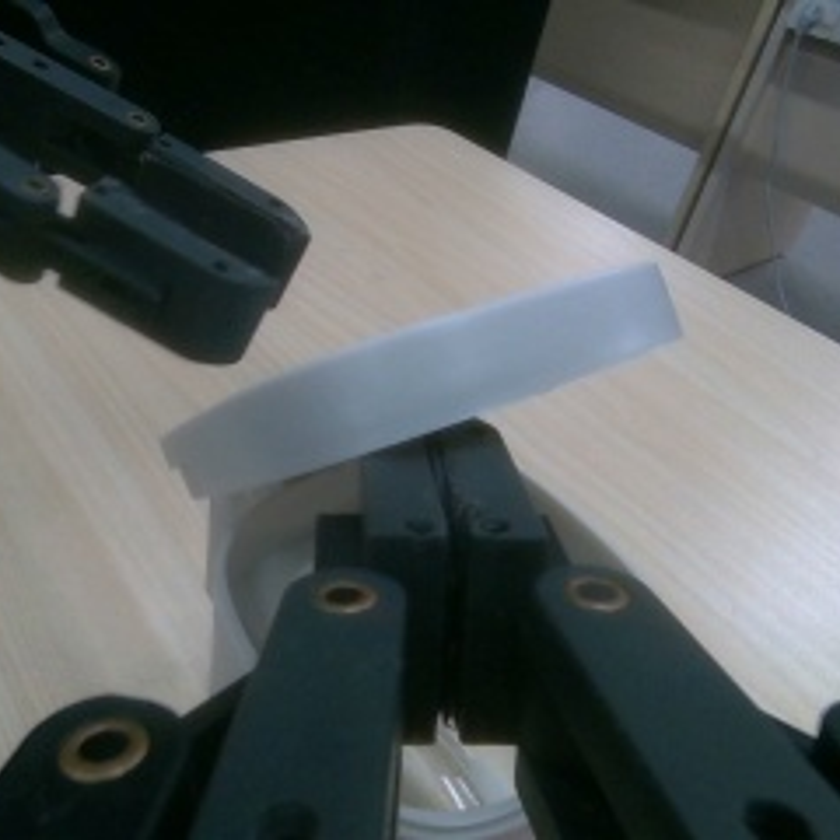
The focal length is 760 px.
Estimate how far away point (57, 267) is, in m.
0.150
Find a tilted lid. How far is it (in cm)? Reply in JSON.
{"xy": [425, 376], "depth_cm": 9.2}
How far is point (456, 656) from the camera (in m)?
0.079
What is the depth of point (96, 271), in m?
0.149
